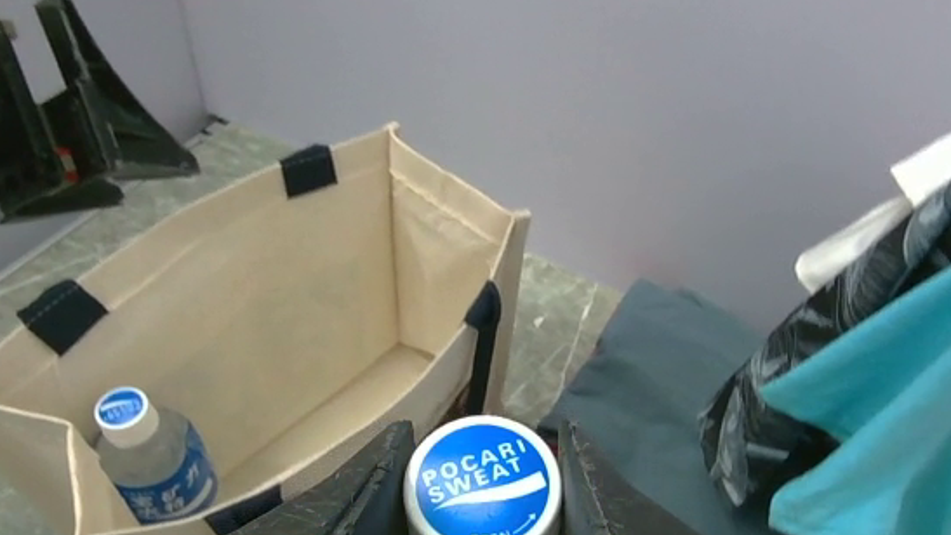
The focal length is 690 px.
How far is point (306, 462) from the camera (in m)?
0.35
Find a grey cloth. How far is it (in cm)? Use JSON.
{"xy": [666, 350], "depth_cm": 65.9}
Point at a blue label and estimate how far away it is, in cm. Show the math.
Position in the image: (482, 488)
Endpoints: (438, 531), (527, 441)
Size in pixels = sqrt((527 - 438)^2 + (531 - 441)^2) = 127 px
Real size: about 2.4 cm
Depth = focal length * real size / size in pixels = 690 * 2.4 / 127 = 13.0 cm
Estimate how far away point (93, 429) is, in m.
0.42
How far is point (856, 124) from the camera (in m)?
0.56
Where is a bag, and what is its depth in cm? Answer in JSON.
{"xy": [324, 303], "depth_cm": 57.4}
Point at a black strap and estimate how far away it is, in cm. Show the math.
Position in the image: (61, 317)
Endpoints: (37, 336), (85, 290)
Size in pixels = sqrt((85 - 37)^2 + (336 - 290)^2) = 66 px
Real size: about 3.6 cm
Depth = focal length * real size / size in pixels = 690 * 3.6 / 66 = 37.6 cm
